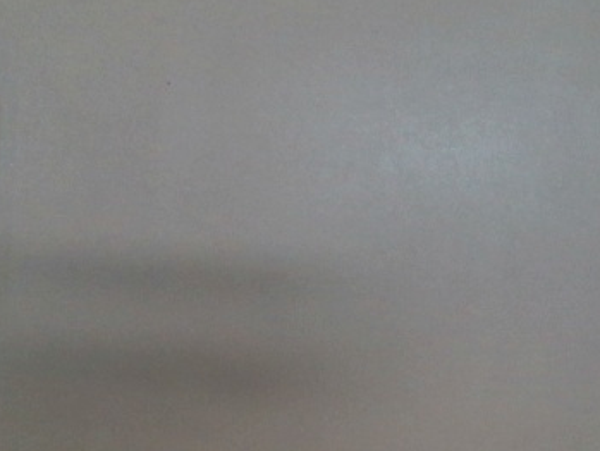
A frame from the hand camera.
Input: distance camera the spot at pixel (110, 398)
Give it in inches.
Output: 23.8 inches
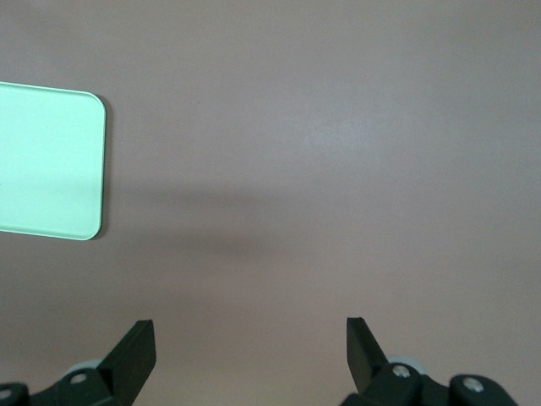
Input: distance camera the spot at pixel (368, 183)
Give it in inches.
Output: 23.0 inches
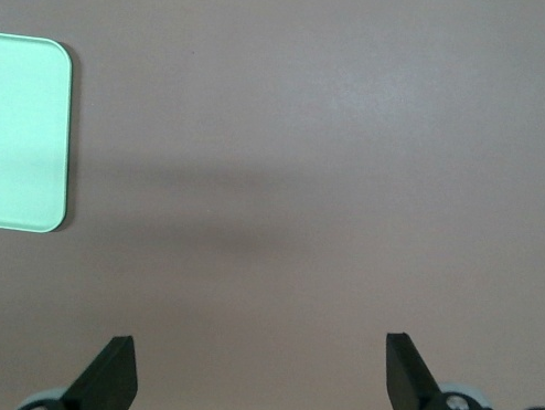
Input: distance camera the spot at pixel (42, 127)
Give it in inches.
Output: 23.4 inches
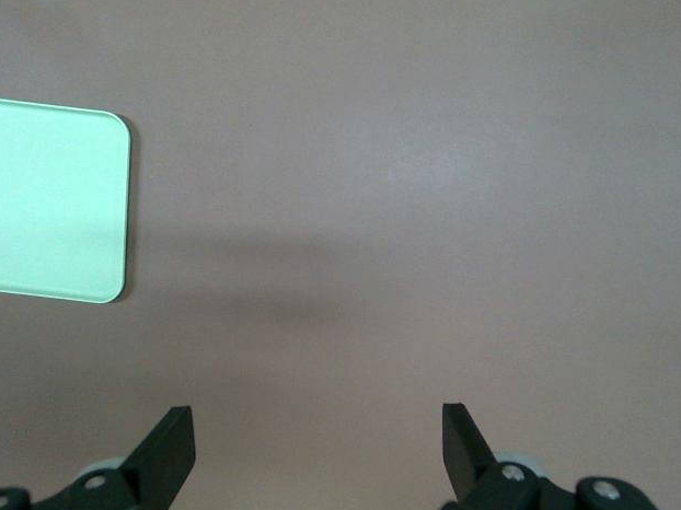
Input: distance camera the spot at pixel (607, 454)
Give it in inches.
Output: 24.4 inches
